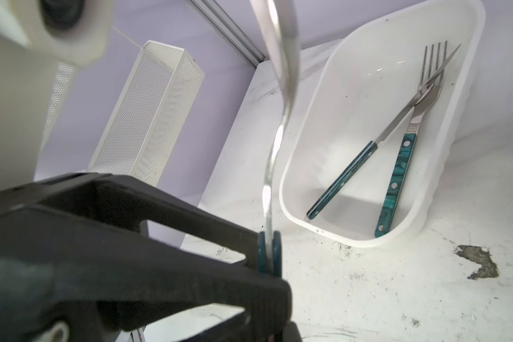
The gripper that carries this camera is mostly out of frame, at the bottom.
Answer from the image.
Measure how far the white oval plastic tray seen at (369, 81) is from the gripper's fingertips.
Close to 34.5 cm.

